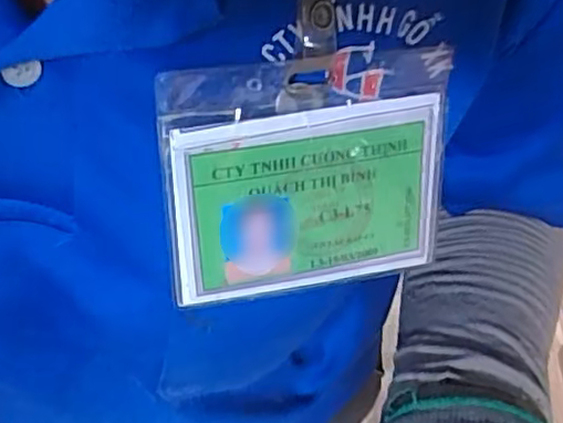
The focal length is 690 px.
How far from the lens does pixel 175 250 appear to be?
23.2 centimetres

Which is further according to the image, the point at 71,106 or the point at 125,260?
the point at 125,260

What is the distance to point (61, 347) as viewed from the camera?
0.868ft

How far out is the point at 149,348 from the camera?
0.263m

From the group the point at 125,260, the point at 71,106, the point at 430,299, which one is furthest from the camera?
the point at 430,299

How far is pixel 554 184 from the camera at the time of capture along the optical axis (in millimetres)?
325

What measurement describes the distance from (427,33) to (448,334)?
12.9 cm

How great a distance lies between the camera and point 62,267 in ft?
0.789

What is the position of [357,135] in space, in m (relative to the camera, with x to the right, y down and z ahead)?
(0.026, -0.026, 0.237)

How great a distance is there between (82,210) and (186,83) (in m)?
0.057

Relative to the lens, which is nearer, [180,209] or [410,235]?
[180,209]

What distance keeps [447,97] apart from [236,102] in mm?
78

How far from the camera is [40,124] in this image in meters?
0.215

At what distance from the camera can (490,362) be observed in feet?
0.884

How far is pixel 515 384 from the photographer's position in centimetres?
26.3

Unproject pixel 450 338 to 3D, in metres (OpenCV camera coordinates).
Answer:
(0.071, 0.053, 0.289)

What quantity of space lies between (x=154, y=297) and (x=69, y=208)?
43 millimetres

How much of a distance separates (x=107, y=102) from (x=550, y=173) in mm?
209

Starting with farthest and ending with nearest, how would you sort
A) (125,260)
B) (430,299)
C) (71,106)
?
1. (430,299)
2. (125,260)
3. (71,106)

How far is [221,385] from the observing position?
0.301 meters

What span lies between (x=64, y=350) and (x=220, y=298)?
71mm

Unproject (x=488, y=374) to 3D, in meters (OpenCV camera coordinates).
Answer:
(0.079, 0.063, 0.264)

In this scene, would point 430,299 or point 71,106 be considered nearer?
point 71,106
